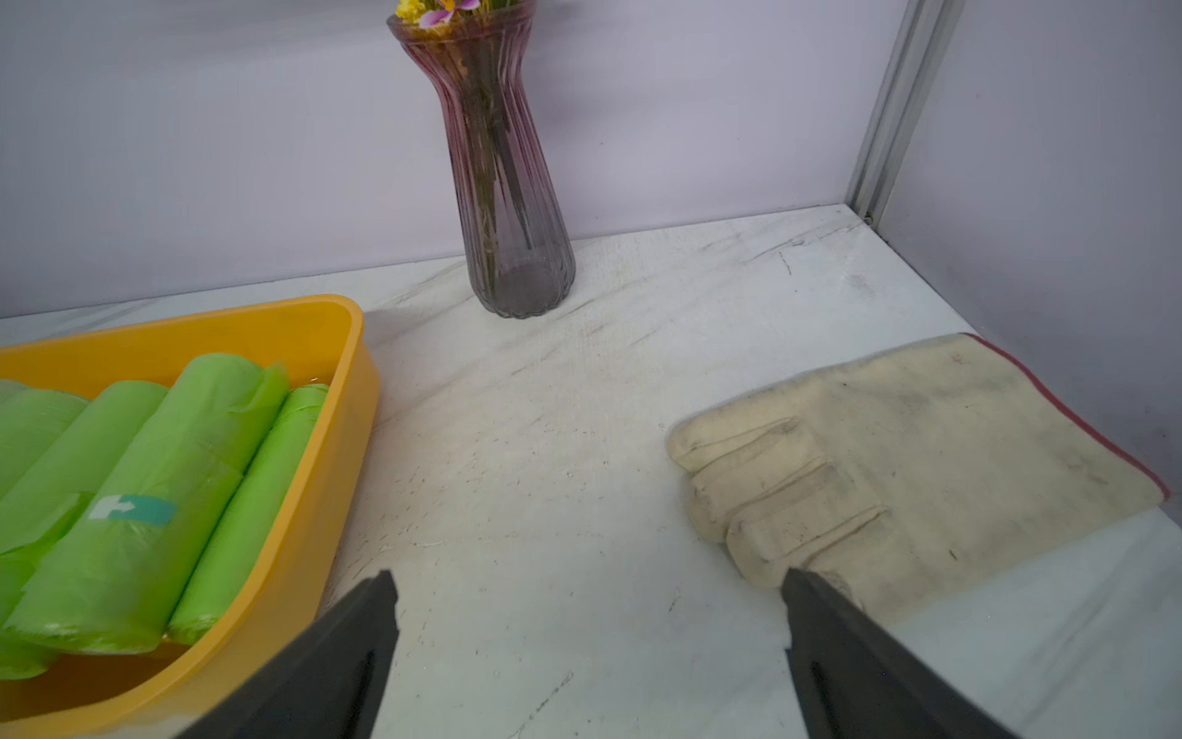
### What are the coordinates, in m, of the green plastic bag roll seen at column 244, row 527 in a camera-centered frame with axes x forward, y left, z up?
0.205, 0.168, -0.077

